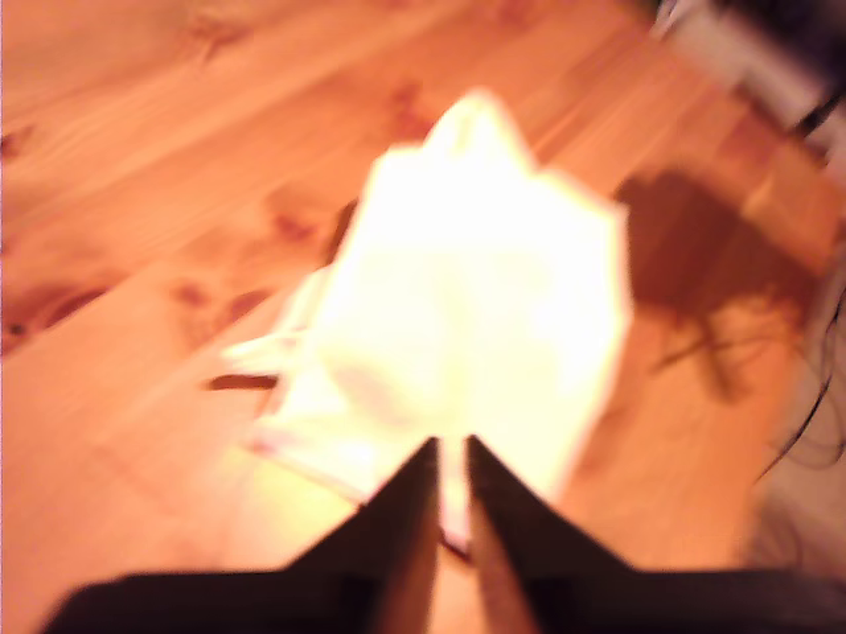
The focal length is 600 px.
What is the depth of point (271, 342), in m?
0.26
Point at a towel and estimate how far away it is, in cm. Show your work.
Pixel: (475, 318)
Edge pixels: (340, 246), (587, 440)
Size in pixels = sqrt((587 - 340)**2 + (440 - 246)**2) = 314 px
Real size ~ 15.5 cm
Distance from the camera = focal length * real size / size in pixels = 600 * 15.5 / 314 = 29.6 cm
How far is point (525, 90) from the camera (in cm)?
40.1
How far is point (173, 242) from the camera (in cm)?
26.4
